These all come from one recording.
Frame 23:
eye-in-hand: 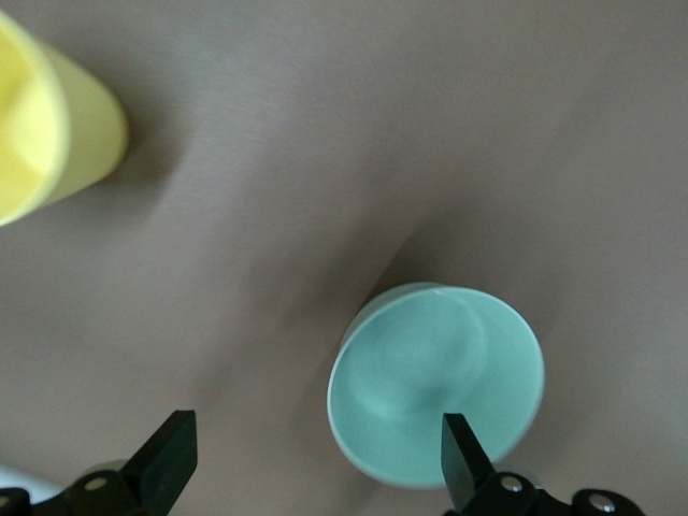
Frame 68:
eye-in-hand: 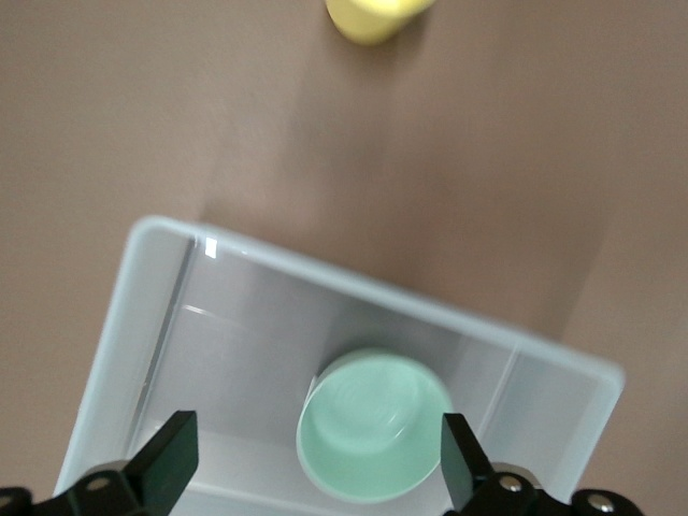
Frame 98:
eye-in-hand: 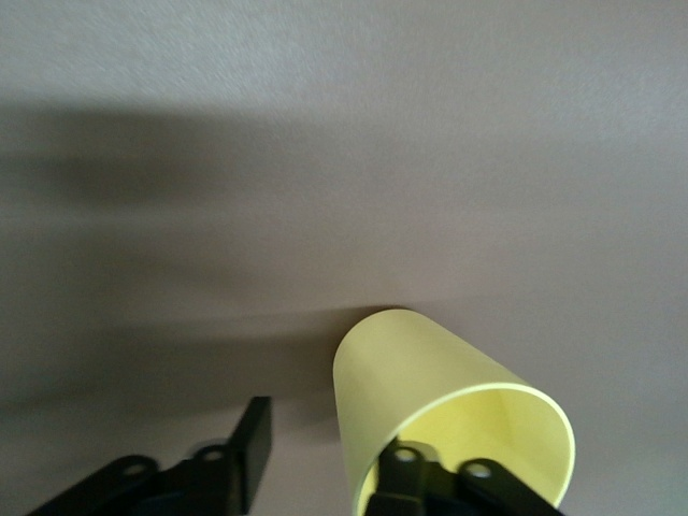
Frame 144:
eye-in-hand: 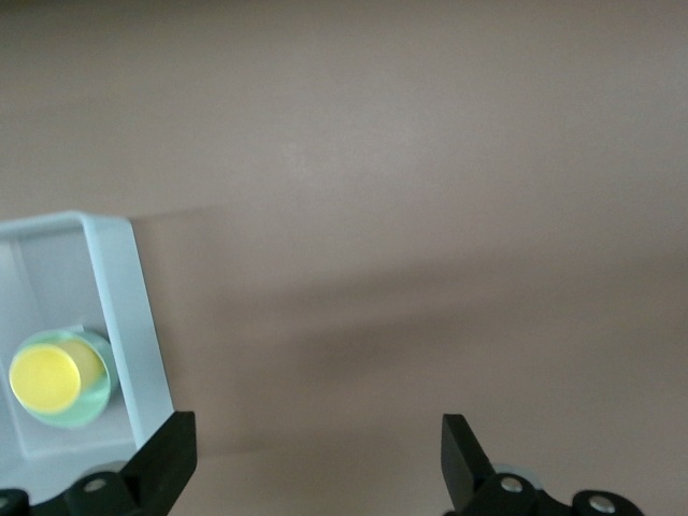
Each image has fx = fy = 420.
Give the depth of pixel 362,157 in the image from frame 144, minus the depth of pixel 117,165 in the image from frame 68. 21.4 cm.
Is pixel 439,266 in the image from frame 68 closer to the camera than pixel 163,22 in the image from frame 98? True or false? False.
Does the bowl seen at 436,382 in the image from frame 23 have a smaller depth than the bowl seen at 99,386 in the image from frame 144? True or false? True.
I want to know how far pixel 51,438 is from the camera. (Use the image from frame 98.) 15.9 cm.
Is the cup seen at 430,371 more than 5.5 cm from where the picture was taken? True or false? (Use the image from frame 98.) True.
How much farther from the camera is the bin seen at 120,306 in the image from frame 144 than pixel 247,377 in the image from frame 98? 25.9 cm.
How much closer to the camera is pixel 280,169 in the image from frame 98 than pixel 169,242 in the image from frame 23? 6.5 cm.
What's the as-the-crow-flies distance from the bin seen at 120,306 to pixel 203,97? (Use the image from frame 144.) 25.5 cm.
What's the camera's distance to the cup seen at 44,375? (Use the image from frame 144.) 46.7 cm.
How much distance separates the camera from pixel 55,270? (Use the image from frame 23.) 21.5 cm.
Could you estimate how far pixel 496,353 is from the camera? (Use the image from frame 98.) 23.0 cm.
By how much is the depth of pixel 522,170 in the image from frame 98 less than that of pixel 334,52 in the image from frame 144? 28.4 cm.
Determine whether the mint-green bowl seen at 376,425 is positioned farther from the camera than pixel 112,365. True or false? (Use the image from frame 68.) True.
